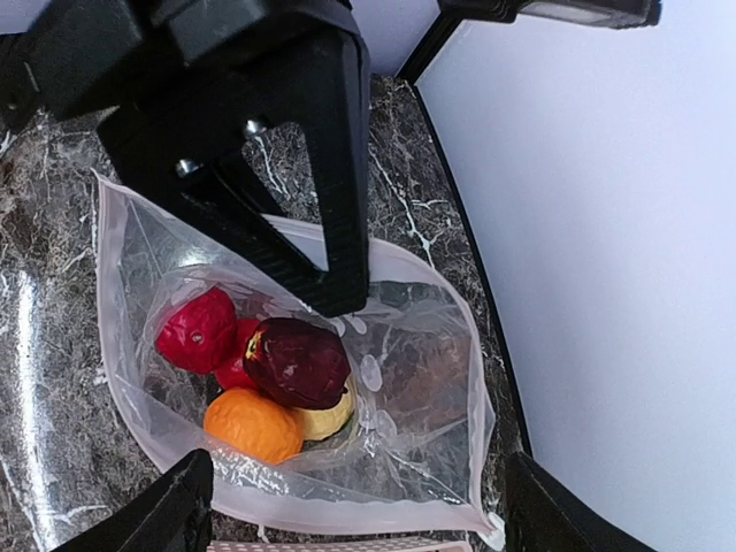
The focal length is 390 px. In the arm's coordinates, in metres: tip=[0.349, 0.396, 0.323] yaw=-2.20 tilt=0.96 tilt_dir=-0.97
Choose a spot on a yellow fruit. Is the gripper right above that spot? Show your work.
Yellow fruit: pixel (320, 424)
Spot straight below the gripper: (240, 453)
Gap right in the picture ≈ 0.073 m
Gap up in the picture ≈ 0.027 m
Picture right, in the arm's axes = (cos(yaw), sin(yaw)) = (cos(-2.20), sin(-2.20)) = (-0.589, -0.808)
Picture up, in the arm's axes = (-sin(yaw), cos(yaw)) = (0.808, -0.589)
Move = gap right × picture right + gap up × picture up = 0.073 × (-0.589, -0.808) + 0.027 × (0.808, -0.589) = (-0.021, -0.075) m
New position = tip + move = (0.349, 0.396) + (-0.021, -0.075) = (0.328, 0.321) m
Length of the move = √((-0.021)² + (-0.075)²) = 0.078 m
Lined up (within 0.02 m)? 0.078 ≥ 0.02, so no
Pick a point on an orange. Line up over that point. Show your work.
Orange: pixel (265, 430)
Spot straight below the gripper: (240, 453)
Gap right in the picture ≈ 0.017 m
Gap up in the picture ≈ 0.019 m
Picture right, in the arm's axes = (cos(yaw), sin(yaw)) = (cos(-2.20), sin(-2.20)) = (-0.589, -0.808)
Picture up, in the arm's axes = (-sin(yaw), cos(yaw)) = (0.808, -0.589)
Move = gap right × picture right + gap up × picture up = 0.017 × (-0.589, -0.808) + 0.019 × (0.808, -0.589) = (0.005, -0.025) m
New position = tip + move = (0.349, 0.396) + (0.005, -0.025) = (0.354, 0.371) m
Length of the move = √(0.005² + (-0.025)²) = 0.025 m
Lined up to begin with (within 0.02 m)? 0.025 ≥ 0.02, so no
